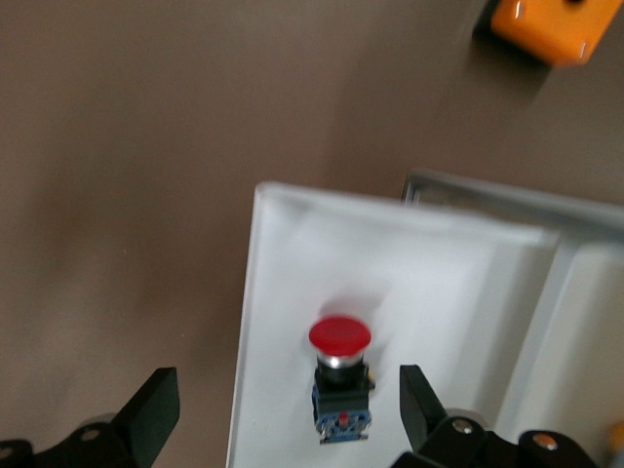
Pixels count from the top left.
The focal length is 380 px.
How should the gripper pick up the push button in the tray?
Close the fingers gently around the sides of its body, keeping them clear of the tray wall.

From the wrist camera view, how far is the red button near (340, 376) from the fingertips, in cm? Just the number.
7.7

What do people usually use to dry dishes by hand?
A dish towel

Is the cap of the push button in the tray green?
No, the cap of the push button is red.

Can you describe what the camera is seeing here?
A white tray with raised sides sits on a brown surface, and a push button with a round cap and a dark body lies inside it. Two black gripper fingers reach in from the bottom edge, and part of an orange object shows at the top right. The picture is slightly blurry.

